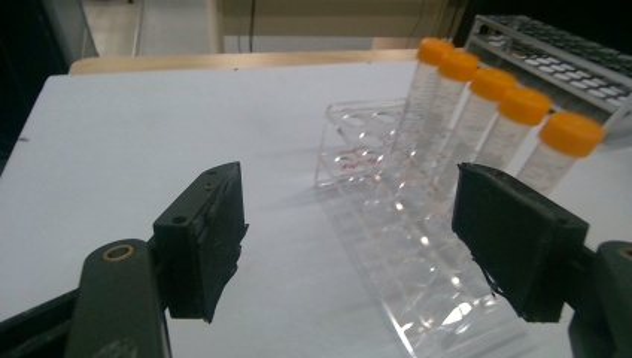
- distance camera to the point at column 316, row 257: 216 millimeters.
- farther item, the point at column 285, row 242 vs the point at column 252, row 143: The point at column 252, row 143.
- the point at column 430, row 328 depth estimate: 184 millimeters.
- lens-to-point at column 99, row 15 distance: 2419 millimeters.
